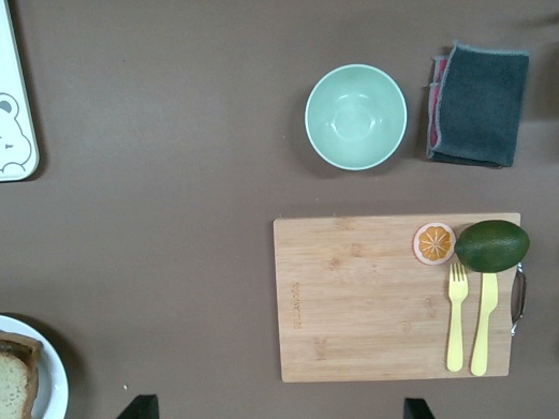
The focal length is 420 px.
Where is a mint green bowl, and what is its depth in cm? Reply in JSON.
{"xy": [356, 116], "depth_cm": 52.5}
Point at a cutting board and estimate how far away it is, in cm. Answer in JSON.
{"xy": [366, 309], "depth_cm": 57.6}
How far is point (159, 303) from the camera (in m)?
0.596
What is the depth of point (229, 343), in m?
0.606
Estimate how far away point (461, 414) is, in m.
0.622
